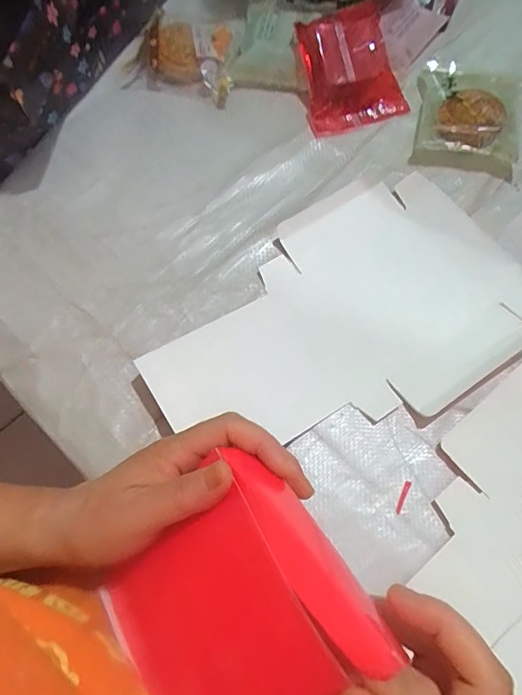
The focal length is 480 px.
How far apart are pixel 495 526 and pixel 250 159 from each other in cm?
41.1

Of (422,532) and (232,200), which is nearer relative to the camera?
(422,532)

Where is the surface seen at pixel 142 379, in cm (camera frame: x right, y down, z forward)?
(-10.4, 2.8, 41.8)

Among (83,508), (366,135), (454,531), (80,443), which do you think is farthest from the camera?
(366,135)

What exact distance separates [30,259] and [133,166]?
0.148 meters

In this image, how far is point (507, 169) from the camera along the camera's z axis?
481mm

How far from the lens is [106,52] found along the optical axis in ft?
1.817

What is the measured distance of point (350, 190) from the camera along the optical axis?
0.473 meters

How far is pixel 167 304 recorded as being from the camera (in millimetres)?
451

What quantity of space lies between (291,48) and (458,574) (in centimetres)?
53.1

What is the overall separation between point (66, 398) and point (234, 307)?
169 millimetres

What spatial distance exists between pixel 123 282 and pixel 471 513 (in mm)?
362

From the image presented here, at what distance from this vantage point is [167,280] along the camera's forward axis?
1.518ft

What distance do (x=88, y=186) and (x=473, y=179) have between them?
1.303 feet

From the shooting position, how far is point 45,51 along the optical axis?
44.8 cm

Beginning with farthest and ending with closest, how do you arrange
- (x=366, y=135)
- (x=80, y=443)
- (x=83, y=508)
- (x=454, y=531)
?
(x=366, y=135)
(x=80, y=443)
(x=454, y=531)
(x=83, y=508)

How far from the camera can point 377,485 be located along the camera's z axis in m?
0.388

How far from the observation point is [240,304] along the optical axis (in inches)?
17.61

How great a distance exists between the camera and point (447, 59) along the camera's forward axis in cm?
53.0

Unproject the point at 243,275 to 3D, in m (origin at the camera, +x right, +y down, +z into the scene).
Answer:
(-0.017, -0.069, 0.459)

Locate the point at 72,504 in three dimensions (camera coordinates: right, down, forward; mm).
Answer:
(-108, 90, 273)

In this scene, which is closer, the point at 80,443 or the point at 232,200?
the point at 80,443
